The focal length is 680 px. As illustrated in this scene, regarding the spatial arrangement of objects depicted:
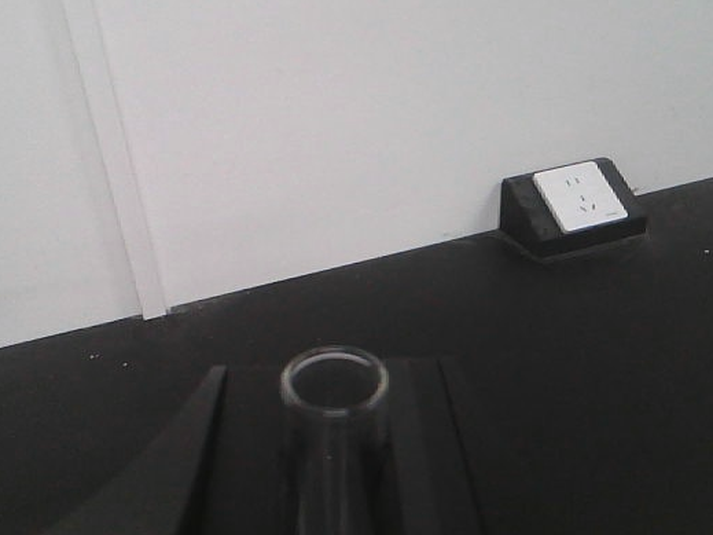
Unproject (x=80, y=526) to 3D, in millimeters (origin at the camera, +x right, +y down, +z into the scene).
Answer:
(-31, 29, 76)

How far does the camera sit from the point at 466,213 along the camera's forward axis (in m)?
0.846

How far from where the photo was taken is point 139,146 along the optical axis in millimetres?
665

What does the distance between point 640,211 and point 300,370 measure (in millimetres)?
807

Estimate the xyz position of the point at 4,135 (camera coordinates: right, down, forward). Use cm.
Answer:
(-32.6, -12.2, 61.7)

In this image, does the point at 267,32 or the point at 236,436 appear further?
the point at 267,32

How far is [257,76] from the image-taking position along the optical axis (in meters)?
0.675

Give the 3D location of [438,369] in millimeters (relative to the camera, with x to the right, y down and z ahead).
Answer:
(14, 17, 116)

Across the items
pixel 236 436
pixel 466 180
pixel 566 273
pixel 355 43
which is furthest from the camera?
pixel 466 180

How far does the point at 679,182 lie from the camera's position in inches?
37.30

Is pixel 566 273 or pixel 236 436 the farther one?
pixel 566 273

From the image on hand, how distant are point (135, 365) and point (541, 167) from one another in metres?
0.534

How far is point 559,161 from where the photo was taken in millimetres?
860

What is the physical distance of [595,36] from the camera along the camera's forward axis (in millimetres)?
794

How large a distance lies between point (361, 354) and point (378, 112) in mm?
597

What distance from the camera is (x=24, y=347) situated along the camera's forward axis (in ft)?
2.330

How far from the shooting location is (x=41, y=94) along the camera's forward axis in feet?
2.007

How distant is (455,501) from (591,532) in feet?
1.470

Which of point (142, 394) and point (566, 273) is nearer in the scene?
point (142, 394)

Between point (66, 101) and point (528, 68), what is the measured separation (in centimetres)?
50.0

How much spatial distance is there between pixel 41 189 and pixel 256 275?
0.808 feet

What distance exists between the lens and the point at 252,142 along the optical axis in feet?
2.315

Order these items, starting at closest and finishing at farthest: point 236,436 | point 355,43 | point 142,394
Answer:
point 236,436
point 142,394
point 355,43
